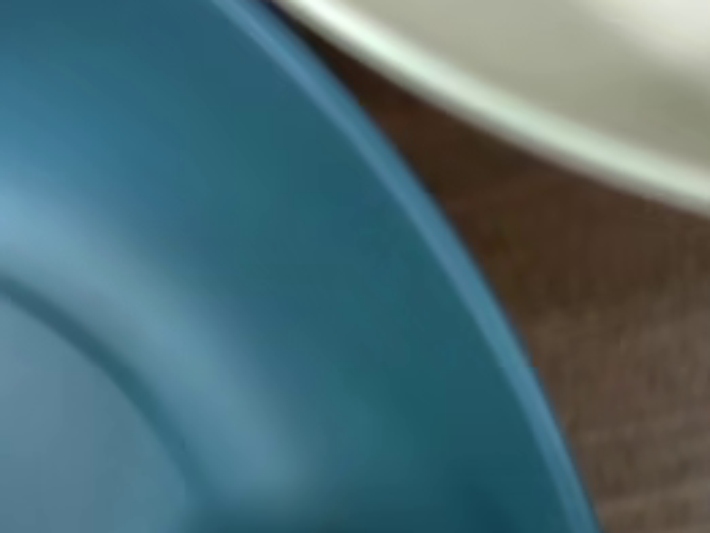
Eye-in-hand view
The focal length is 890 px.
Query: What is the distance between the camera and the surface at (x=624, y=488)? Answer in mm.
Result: 113 mm
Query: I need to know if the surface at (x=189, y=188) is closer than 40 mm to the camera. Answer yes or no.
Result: No
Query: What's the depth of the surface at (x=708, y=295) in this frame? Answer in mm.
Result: 114 mm
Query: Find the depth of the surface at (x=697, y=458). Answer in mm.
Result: 113 mm
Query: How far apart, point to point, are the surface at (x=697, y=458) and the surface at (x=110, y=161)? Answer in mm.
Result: 83 mm
